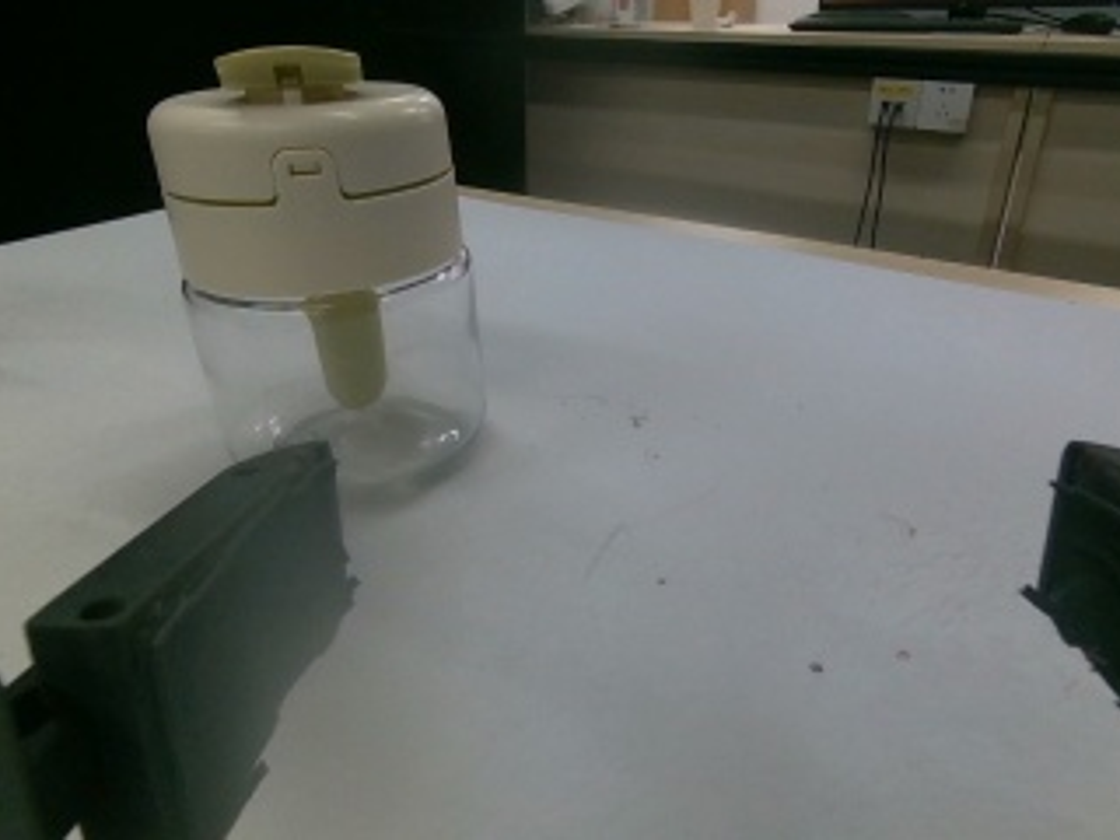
length the jar please
Use a full sentence.
Answer: Based on the photo, the length of the jar is estimated at 12.4 centimeters.
How broad is the jar? Use a full sentence.
Answer: The jar measures 7.9 centimeters across.
